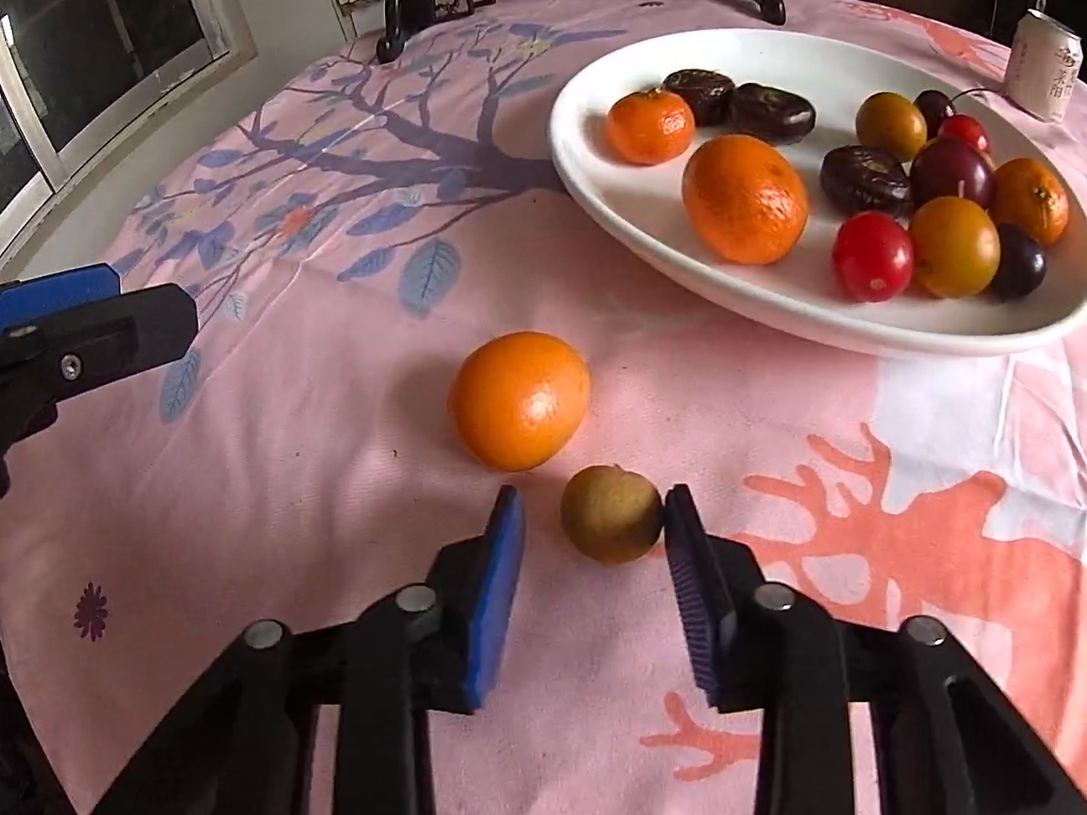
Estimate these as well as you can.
Operator: Suppose the picture is mirrored left-to-right. Is the small tan fruit at pixel (609,506) then to the left or right of the red cherry tomato at pixel (875,252)?
[a] right [b] left
Robot: a
Operator: Sweeping the red cherry tomato at pixel (875,252) away from the large orange mandarin at pixel (520,392) means moving it which way in the image, left or right?
[a] right [b] left
Robot: a
